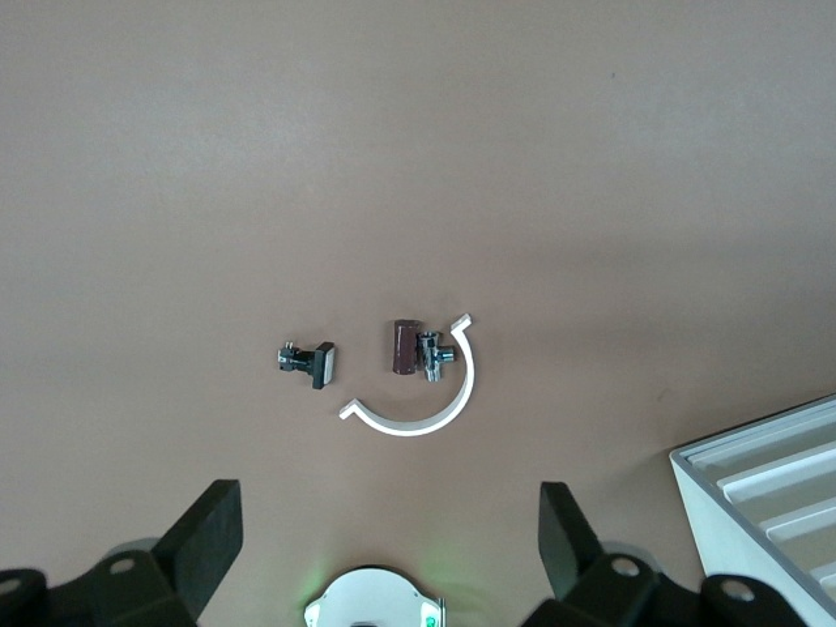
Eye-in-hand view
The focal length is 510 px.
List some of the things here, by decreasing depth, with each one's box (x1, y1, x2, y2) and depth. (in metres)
white curved plastic part: [340, 314, 474, 436], 0.623 m
dark brown cylinder: [392, 319, 422, 375], 0.584 m
white plastic tray: [671, 396, 836, 626], 0.557 m

